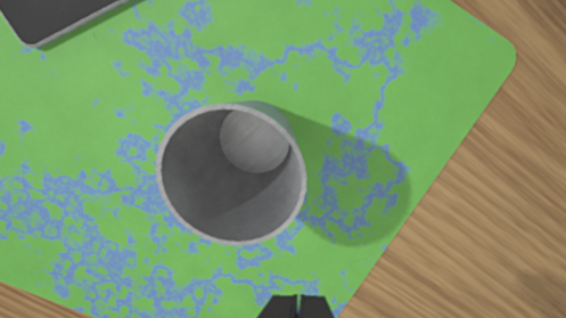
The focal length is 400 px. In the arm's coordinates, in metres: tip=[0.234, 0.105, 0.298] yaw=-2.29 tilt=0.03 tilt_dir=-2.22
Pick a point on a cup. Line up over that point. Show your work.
Cup: pixel (232, 172)
Spot straight below the gripper: (309, 152)
Error right in the image: about -0.063 m
Error up in the image: about -0.013 m
Image right, in the arm's axes = (cos(yaw), sin(yaw)) = (cos(-2.29), sin(-2.29)) = (-0.659, -0.752)
Image up, in the arm's axes = (-sin(yaw), cos(yaw)) = (0.752, -0.659)
Move = error right * image right + error up * image up = -0.063 * (-0.659, -0.752) + (-0.013) * (0.752, -0.659) = (0.032, 0.056) m
Goal = tip + move = (0.234, 0.105) + (0.032, 0.056) = (0.266, 0.161) m
Length of the move = sqrt(0.032^2 + 0.056^2) = 0.064 m
Lined up before the move (within 0.02 m)? 0.064 >= 0.02, so no
